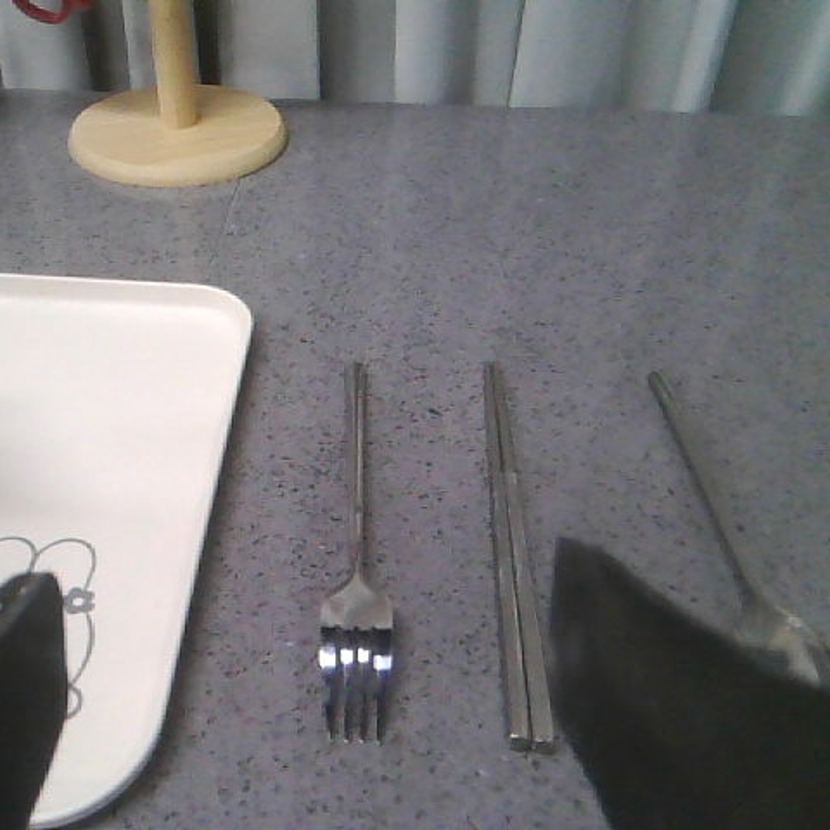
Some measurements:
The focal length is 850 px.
To place the tray at <59, 398> at the fork at <355, 581>, which direction across the image would it travel, left or right?
A. left
B. right
B.
The fork at <355, 581> doesn't move. Which direction in the frame, up or down, does the tray at <59, 398> have to travel to reach it?
A. up
B. down
B.
Is 26 centimeters forward too far, in the sense that the gripper's fingertips would go past the fork at <355, 581>?
A. No
B. Yes
B.
Would the gripper's fingertips be short of the tray at <59, 398> after a 40 centimeters push forward?
A. Yes
B. No
B.
